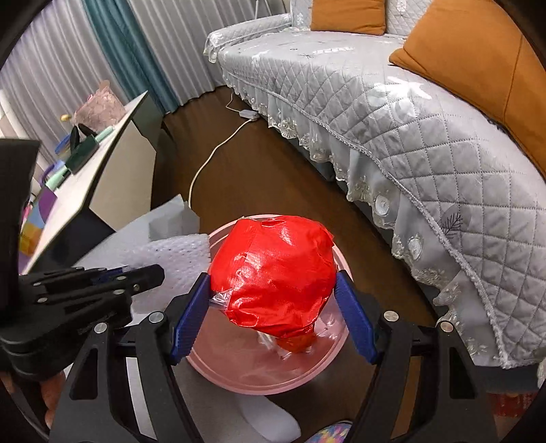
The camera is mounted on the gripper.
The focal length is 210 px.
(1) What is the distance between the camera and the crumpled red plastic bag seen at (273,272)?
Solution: The depth at the crumpled red plastic bag seen at (273,272) is 0.100 m.
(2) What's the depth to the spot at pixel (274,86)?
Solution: Looking through the camera, the spot at pixel (274,86) is about 0.532 m away.
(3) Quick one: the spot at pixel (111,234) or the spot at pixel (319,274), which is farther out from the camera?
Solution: Of the spot at pixel (319,274) and the spot at pixel (111,234), the one with the larger depth is the spot at pixel (111,234).
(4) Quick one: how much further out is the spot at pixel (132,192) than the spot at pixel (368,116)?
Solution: The offset in depth of the spot at pixel (132,192) relative to the spot at pixel (368,116) is 0.228 m.
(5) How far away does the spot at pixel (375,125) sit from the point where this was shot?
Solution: Looking through the camera, the spot at pixel (375,125) is about 0.261 m away.
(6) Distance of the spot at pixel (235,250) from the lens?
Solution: Seen from the camera, the spot at pixel (235,250) lies at a depth of 0.112 m.
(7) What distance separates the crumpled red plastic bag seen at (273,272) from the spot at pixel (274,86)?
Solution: The distance separating the crumpled red plastic bag seen at (273,272) and the spot at pixel (274,86) is roughly 0.615 m.
